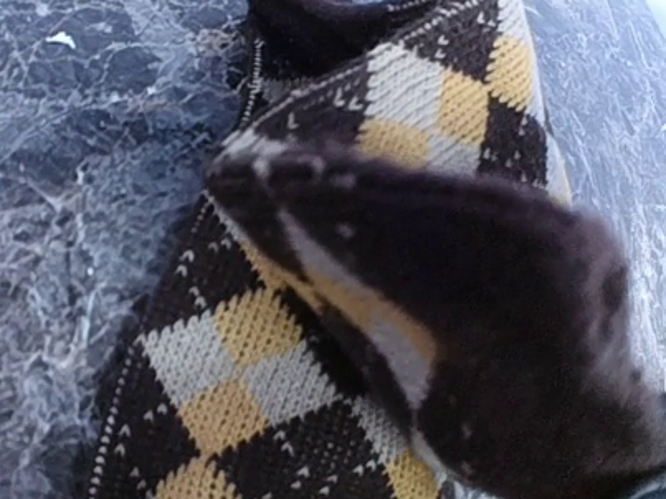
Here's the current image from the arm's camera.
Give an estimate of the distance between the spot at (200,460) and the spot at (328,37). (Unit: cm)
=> 8.5 cm
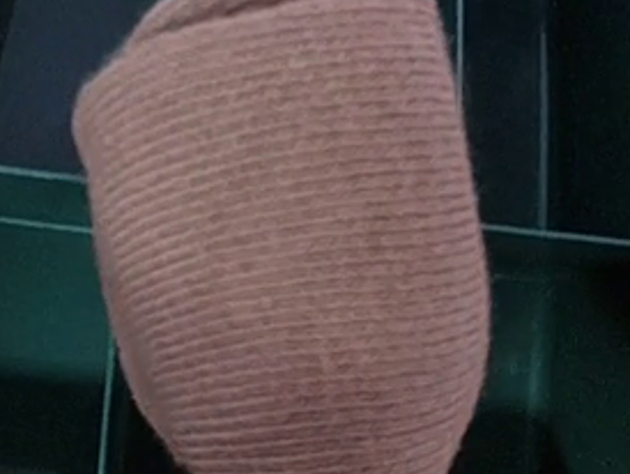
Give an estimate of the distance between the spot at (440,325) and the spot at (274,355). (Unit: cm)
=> 1.4 cm
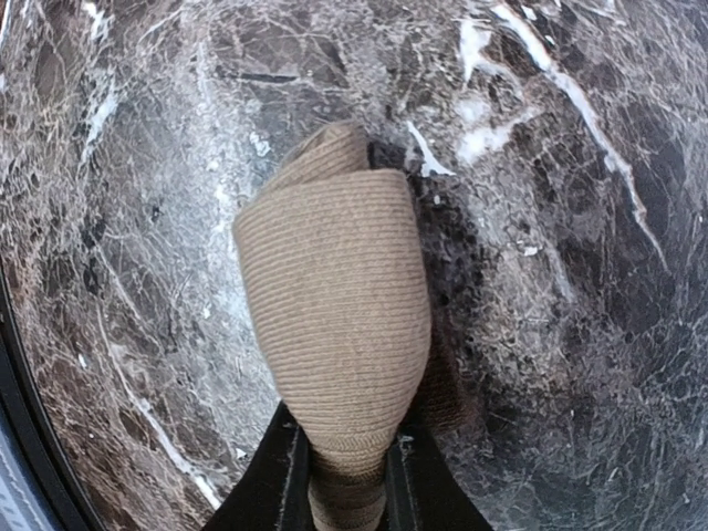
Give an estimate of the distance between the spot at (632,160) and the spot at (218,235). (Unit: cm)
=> 12.2 cm
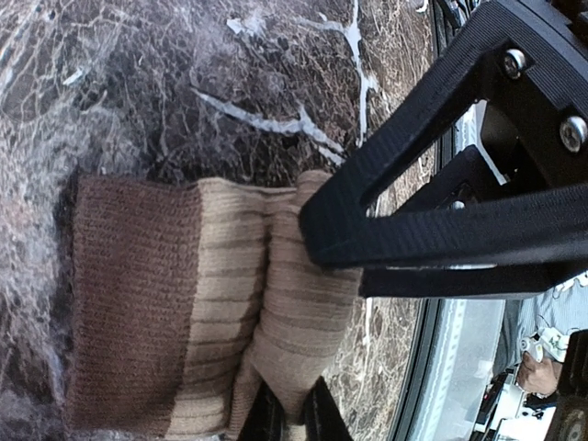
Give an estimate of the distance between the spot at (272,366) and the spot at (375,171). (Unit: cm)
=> 5.4 cm
